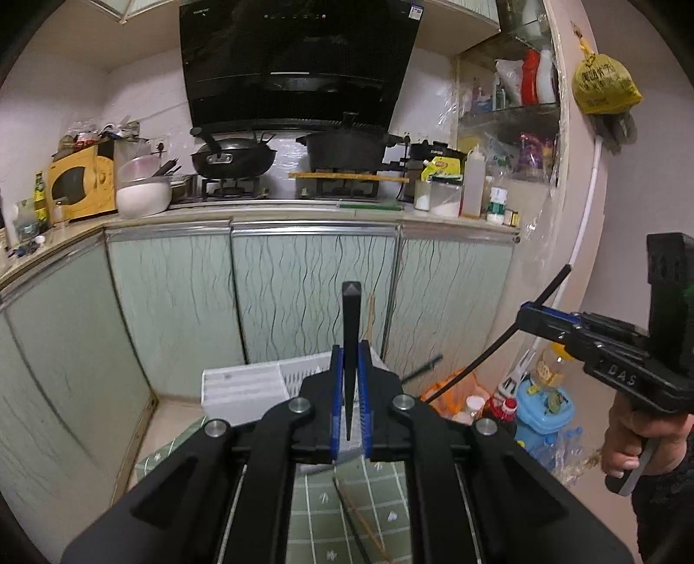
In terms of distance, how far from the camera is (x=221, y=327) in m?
0.744

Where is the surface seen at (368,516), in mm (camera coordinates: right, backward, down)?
(31, -284, 335)

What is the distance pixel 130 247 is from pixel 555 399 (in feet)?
4.819

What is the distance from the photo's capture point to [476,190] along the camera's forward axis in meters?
0.756

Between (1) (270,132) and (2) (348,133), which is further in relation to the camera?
(1) (270,132)

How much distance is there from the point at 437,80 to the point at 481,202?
30.95 inches

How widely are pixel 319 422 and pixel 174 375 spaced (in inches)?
39.37

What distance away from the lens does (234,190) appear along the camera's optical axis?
35.03 inches

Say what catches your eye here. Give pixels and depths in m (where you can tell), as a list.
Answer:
- green checked tablecloth (322,524)
- white utensil tray (243,385): 0.292 m
- cabinet doors (173,303): 0.684 m

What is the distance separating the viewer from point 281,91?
0.833m

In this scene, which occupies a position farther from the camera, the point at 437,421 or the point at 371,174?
the point at 371,174

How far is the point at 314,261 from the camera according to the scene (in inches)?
27.80

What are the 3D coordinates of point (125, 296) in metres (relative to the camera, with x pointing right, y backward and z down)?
(-0.720, -0.643, 0.026)

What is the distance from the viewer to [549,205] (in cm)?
59.7

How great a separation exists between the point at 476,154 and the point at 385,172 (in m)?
0.456

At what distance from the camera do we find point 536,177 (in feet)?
2.188

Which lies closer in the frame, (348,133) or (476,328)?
(348,133)

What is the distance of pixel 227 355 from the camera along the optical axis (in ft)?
2.584
